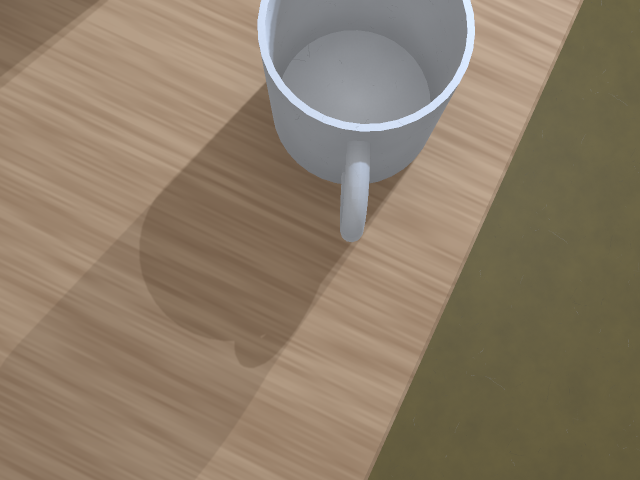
> Can you estimate how far the mug @ column 361, row 85 is from point column 503, row 119? Roughly is fine. Say it as you would aloud.
eight centimetres
> How far apart, point to point, are point column 373, row 56 and point column 248, row 33? Roughly is fine. Say it as you would aloud.
seven centimetres
> Is point column 549, row 255 nearer the camera than the mug @ column 361, row 85 is?
nope
> Less than 70 centimetres between the lens and point column 373, row 56?
yep
> Out of point column 389, row 446 and point column 503, row 119, which is closer in?
point column 503, row 119
> What's the distance to point column 406, row 106 from the camera position? Roughly is fine. Say it as you would aloud.
thirty-six centimetres
